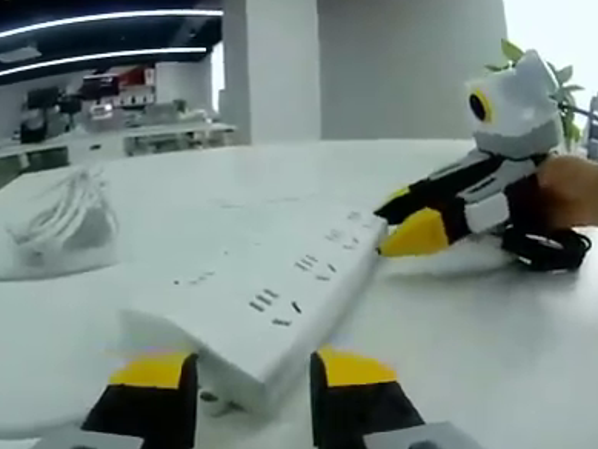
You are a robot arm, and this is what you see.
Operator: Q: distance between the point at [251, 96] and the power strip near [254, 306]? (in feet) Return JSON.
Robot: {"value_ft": 9.2}
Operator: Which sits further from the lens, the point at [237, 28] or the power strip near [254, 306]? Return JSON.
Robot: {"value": "point at [237, 28]"}
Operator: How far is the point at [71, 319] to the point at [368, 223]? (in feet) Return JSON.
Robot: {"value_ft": 0.7}
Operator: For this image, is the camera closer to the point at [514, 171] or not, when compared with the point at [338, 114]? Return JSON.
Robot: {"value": true}
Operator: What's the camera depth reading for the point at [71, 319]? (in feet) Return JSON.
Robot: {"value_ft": 0.5}
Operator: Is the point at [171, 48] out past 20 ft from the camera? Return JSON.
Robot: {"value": false}
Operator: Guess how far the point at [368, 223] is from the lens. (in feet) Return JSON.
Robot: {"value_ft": 0.8}
